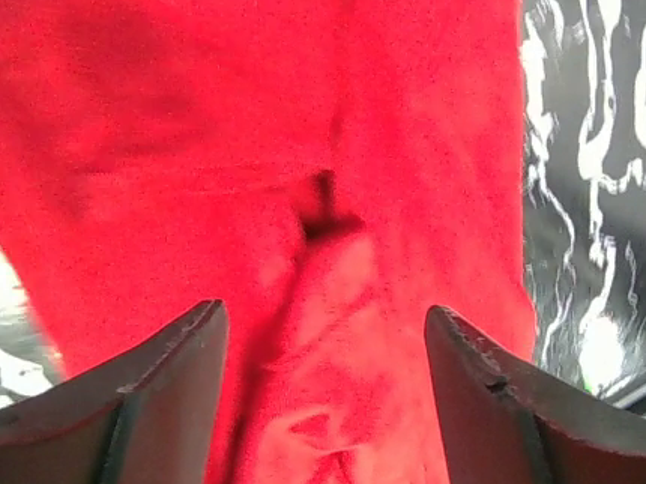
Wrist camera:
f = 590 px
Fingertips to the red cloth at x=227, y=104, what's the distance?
9.0 centimeters

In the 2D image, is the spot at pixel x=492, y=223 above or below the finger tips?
above

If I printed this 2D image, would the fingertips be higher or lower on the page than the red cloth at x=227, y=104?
lower

